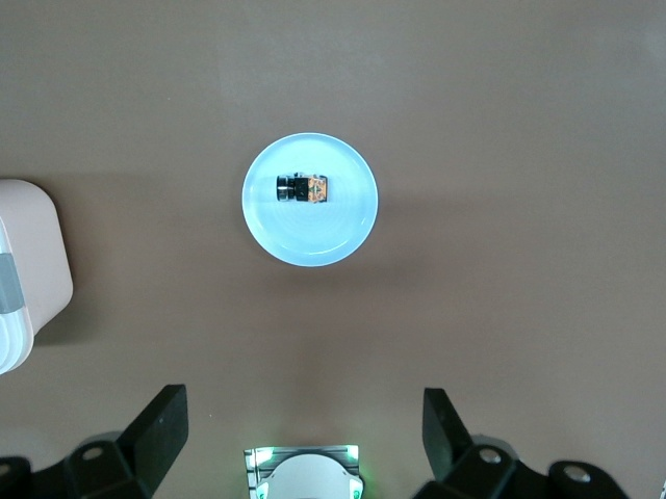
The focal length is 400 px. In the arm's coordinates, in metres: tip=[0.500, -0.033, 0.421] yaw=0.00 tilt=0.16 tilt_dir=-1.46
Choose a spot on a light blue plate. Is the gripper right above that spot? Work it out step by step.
Light blue plate: pixel (306, 234)
Going straight down, the gripper lands at: (319, 213)
Gap right in the image: about -0.020 m
Gap up in the image: about -0.031 m
Image right, in the arm's axes = (cos(yaw), sin(yaw)) = (cos(0.00), sin(0.00)) = (1.000, 0.000)
Image up, in the arm's axes = (-sin(yaw), cos(yaw)) = (0.000, 1.000)
Move = gap right * image right + gap up * image up = -0.020 * (1.000, 0.000) + (-0.031) * (0.000, 1.000) = (-0.020, -0.031) m
Goal = tip + move = (0.500, -0.033) + (-0.020, -0.031) = (0.480, -0.064) m
Length of the move = sqrt((-0.020)^2 + (-0.031)^2) = 0.037 m
Lined up (within 0.02 m)? 0.037 >= 0.02, so no
